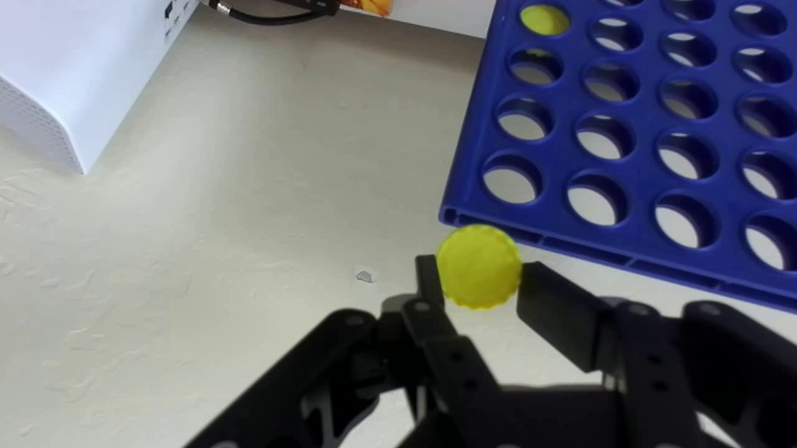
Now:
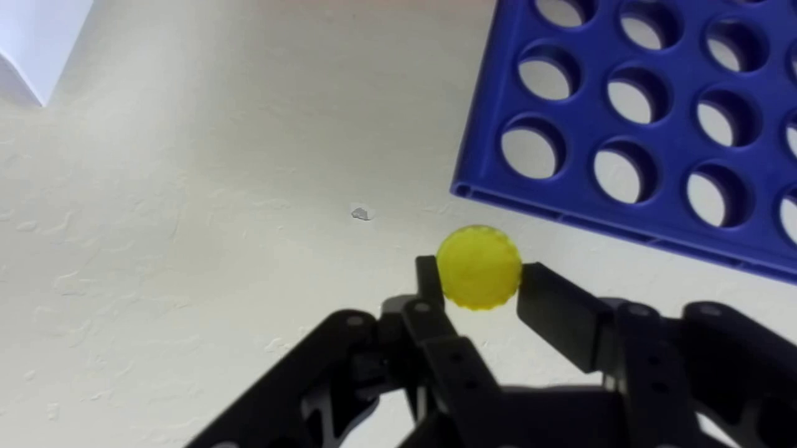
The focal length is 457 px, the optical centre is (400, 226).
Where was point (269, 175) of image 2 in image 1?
[280, 239]
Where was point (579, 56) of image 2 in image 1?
[550, 107]
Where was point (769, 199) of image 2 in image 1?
[735, 224]
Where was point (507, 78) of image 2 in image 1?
[488, 123]
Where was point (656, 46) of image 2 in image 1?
[618, 99]
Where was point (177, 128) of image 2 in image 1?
[199, 197]
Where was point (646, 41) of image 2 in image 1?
[608, 96]
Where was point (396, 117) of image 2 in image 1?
[400, 189]
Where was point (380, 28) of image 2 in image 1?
[387, 115]
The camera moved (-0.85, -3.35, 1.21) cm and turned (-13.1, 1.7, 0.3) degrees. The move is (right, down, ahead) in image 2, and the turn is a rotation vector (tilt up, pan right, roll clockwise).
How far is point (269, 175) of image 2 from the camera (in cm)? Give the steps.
Same point in image 1: (280, 239)
Lens distortion: small
Corrected for the turn = (280, 239) rotated by (13.1, -1.7, -0.3) degrees = (263, 134)
Disparity in y = 134 - 175 = -41 px
Pixels from centre = 134 - 226 = -92 px
Depth = (focal length · move down - pixels from centre · move ahead) / disparity = (457 · (-3.35) - (-92) · 1.21) / (-41) = (-1530.95 - (-111.32)) / (-41) = -1419.63 / (-41) = 34.6 cm
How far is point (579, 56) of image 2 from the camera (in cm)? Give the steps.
Same point in image 1: (550, 107)
Lens distortion: small
Corrected for the turn = (550, 107) rotated by (13.1, -1.7, -0.3) degrees = (547, -13)
Disparity in y = -13 - 56 = -69 px
Pixels from centre = -13 - 226 = -239 px
Depth = (focal length · move down - pixels from centre · move ahead) / disparity = (457 · (-3.35) - (-239) · 1.21) / (-69) = (-1530.95 - (-289.19)) / (-69) = -1241.76 / (-69) = 18.0 cm
